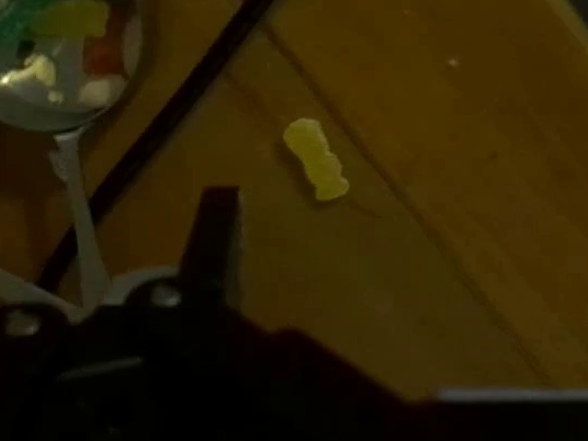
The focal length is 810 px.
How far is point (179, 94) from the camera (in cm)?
24.9
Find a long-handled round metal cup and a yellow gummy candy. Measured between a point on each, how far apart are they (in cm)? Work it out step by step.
Long-handled round metal cup: at (44, 75), depth ~ 26.3 cm
Yellow gummy candy: at (307, 143), depth ~ 26.8 cm
Difference across the image ~ 8.9 cm
Depth difference = 26.8 - 26.3 = 0.5 cm
Total distance = sqrt(difference across the image**2 + depth difference**2) = sqrt(8.9**2 + 0.5**2) = 8.9 cm
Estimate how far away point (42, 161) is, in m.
0.273
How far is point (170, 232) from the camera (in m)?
0.278
